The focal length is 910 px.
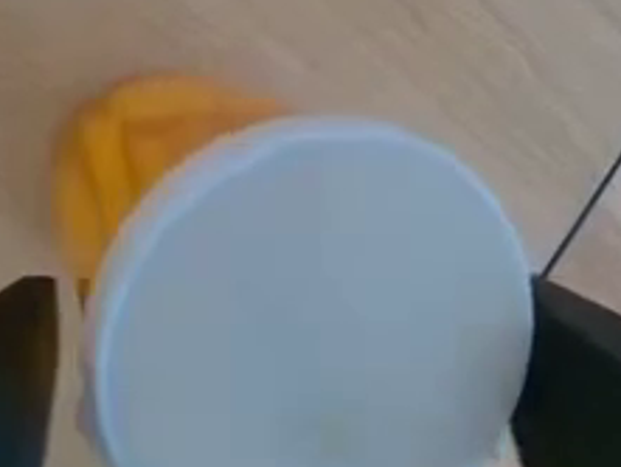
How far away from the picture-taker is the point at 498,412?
9.8cm

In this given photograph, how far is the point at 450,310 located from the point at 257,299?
0.064ft

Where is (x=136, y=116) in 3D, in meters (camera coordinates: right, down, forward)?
(-0.027, -0.018, 0.136)

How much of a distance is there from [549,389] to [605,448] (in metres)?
0.010

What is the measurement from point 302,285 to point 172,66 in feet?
0.224

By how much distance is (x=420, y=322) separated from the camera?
9.2 cm

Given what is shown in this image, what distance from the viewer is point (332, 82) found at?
155 mm

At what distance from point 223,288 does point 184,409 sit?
0.013 metres

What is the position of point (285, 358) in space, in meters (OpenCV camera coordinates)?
(-0.003, 0.012, 0.089)

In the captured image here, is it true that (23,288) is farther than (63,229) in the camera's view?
No

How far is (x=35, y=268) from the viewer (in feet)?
0.470

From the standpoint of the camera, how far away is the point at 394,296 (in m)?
0.090

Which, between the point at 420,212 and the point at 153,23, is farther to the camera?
the point at 153,23

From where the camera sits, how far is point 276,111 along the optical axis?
0.150 m

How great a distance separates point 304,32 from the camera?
0.494 ft

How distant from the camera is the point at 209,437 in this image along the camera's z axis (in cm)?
8.9

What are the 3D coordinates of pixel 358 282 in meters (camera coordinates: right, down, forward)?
(0.004, 0.004, 0.088)

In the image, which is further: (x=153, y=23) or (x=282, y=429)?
(x=153, y=23)

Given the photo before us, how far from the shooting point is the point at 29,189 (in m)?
0.139

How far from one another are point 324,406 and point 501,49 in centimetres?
9.4
